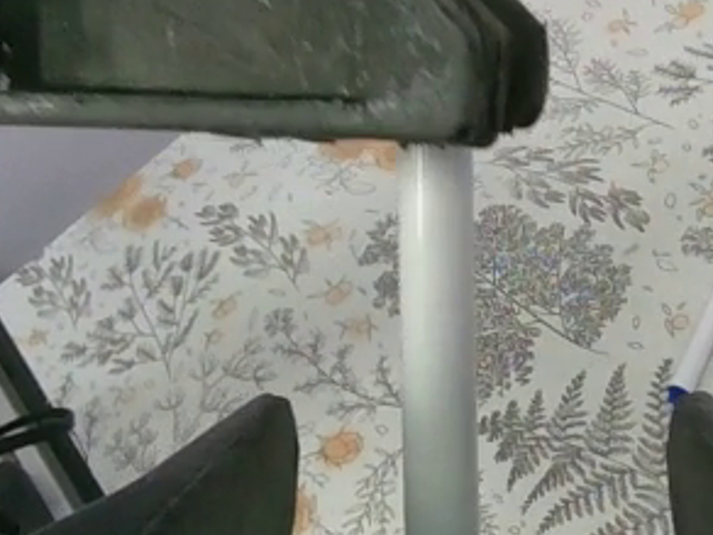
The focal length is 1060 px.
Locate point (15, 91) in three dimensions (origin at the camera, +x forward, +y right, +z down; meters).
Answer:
(0.138, -0.042, -0.022)

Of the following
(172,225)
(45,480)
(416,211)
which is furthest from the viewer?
(172,225)

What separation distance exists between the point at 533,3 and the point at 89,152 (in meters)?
0.322

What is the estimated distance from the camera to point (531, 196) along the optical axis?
0.528 m

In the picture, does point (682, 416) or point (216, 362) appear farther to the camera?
point (216, 362)

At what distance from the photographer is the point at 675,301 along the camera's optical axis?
44.9 centimetres

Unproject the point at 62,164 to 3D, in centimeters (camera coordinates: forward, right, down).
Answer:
(74.4, -19.6, -6.9)

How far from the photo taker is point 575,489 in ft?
1.361

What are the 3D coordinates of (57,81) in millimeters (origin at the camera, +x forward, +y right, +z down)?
(144, -39, -24)

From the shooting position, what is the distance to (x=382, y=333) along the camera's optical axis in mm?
515

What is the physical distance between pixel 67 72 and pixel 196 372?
16.69 inches

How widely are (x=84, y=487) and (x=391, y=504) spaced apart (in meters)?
0.175

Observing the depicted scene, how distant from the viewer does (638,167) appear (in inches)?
19.92

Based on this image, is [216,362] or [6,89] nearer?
[6,89]

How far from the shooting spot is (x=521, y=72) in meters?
0.123

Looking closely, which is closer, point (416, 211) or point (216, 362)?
point (416, 211)

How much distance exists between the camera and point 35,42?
14.6 cm

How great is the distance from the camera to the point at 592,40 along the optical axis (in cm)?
58.2

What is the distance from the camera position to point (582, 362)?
45.1cm

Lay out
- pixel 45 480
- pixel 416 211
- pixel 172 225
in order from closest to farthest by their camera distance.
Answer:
pixel 416 211 → pixel 45 480 → pixel 172 225

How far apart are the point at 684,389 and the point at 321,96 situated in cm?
32.2

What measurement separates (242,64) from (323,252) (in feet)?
1.448

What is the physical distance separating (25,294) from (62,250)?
3.5 centimetres
